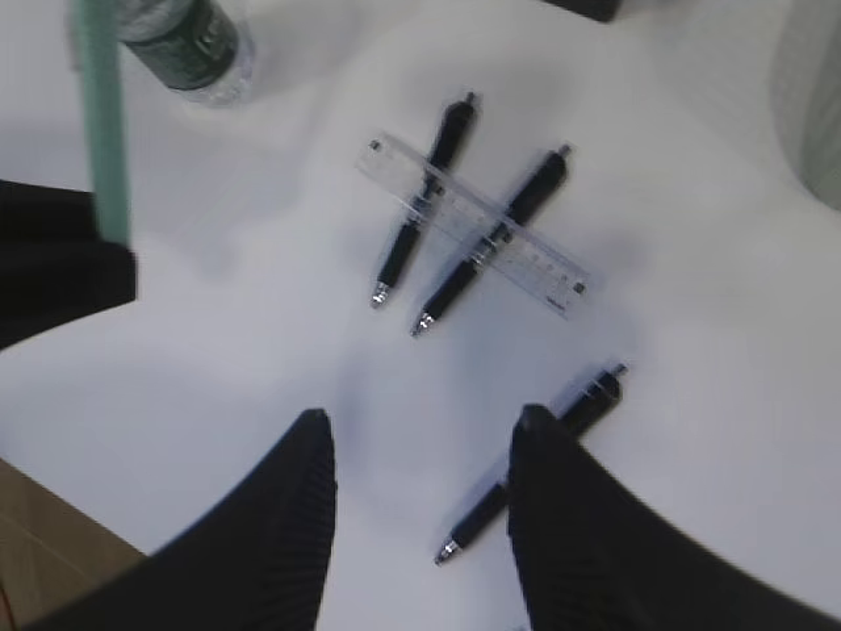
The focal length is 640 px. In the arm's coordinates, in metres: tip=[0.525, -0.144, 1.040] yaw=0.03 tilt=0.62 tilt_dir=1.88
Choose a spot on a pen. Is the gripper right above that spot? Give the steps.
Pen: pixel (602, 395)
Spot straight below the gripper: (494, 404)
Error right in the image ≈ 0.059 m
Error up in the image ≈ 0.005 m
Image right, in the arm's axes = (cos(yaw), sin(yaw)) = (cos(0.03), sin(0.03)) = (1.000, 0.030)
Image up, in the arm's axes = (-sin(yaw), cos(yaw)) = (-0.030, 1.000)
Move = error right × image right + error up × image up = 0.059 × (1.000, 0.030) + 0.005 × (-0.030, 1.000) = (0.059, 0.007) m
Goal = tip + move = (0.525, -0.144) + (0.059, 0.007) = (0.584, -0.137) m
Length of the move = √(0.059² + 0.007²) = 0.059 m
Lined up (within 0.02 m)? 0.059 ≥ 0.02, so no
